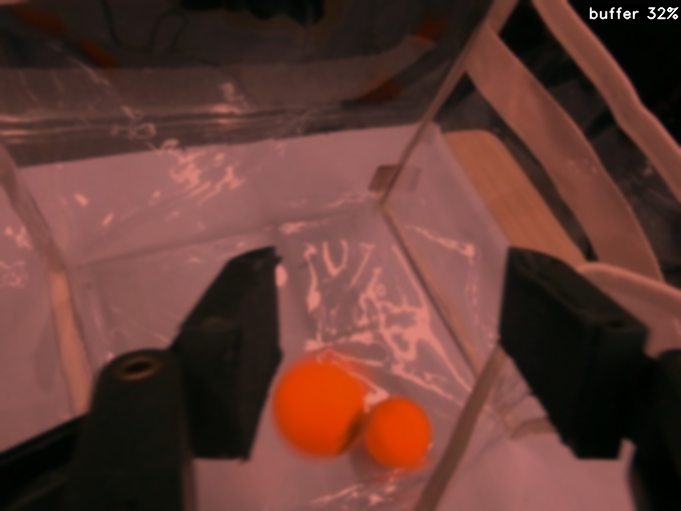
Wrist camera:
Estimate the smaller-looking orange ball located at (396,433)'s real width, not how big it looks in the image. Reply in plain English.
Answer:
The real-world width of the smaller-looking orange ball located at (396,433) is close to 3.8 cm.
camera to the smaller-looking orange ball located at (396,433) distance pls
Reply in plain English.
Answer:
From the look of it, the smaller-looking orange ball located at (396,433) is 26.3 cm from the camera.
